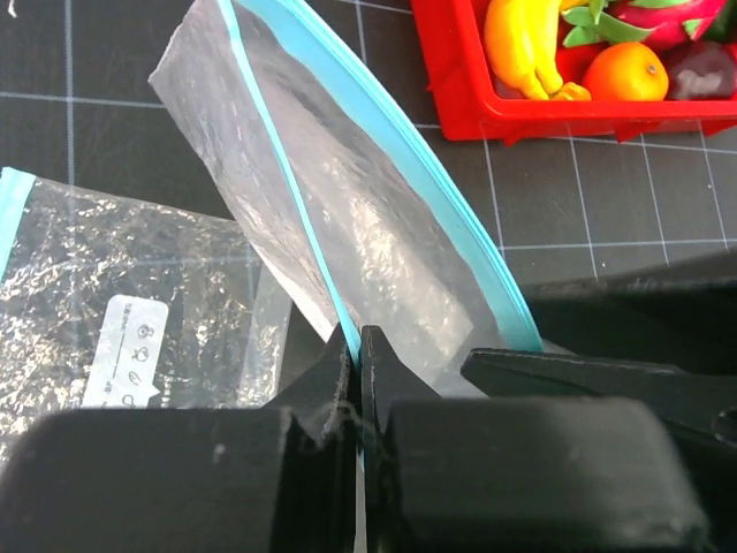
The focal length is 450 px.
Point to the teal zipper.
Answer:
(397,157)

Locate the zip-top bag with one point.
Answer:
(344,220)

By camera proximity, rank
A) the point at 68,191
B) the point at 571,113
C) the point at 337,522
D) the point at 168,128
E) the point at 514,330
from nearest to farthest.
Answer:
the point at 337,522
the point at 514,330
the point at 68,191
the point at 168,128
the point at 571,113

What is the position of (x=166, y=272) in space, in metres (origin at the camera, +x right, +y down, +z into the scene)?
(-0.130, -0.004, 0.287)

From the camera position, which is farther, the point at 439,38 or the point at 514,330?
the point at 439,38

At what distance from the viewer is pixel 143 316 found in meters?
0.278

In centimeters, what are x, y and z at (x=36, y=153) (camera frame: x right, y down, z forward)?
(-20.3, -7.6, 27.2)

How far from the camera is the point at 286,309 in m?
0.311

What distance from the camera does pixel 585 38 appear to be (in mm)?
449

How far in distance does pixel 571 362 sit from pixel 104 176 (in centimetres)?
28.8

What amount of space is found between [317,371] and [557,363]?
0.233ft

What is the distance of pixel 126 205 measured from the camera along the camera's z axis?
0.936ft

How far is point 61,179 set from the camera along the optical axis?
10.81 inches

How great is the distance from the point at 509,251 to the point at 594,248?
0.102 metres

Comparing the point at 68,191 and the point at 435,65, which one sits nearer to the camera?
the point at 68,191

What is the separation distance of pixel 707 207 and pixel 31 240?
0.633 m

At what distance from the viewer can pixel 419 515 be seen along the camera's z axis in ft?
0.099

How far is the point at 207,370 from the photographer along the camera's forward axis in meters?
0.287

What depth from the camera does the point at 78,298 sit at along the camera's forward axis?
10.51 inches
